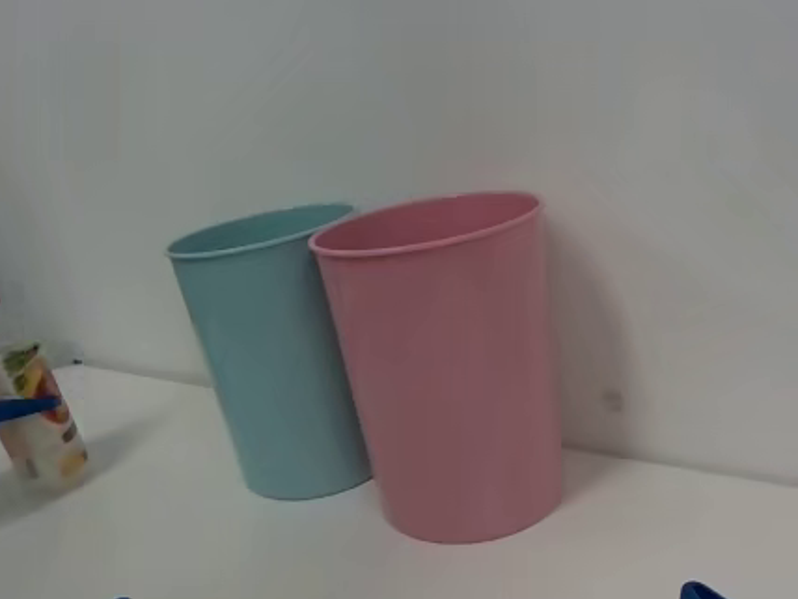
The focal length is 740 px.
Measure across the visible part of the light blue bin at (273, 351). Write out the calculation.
True size ≈ 27.1 cm
Edge pixels: (257, 216), (309, 499)
Size in the image = √((309 − 257)² + (499 − 216)²) = 288 px
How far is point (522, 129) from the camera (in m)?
0.534
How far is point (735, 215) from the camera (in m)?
0.475
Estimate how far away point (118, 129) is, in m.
0.806
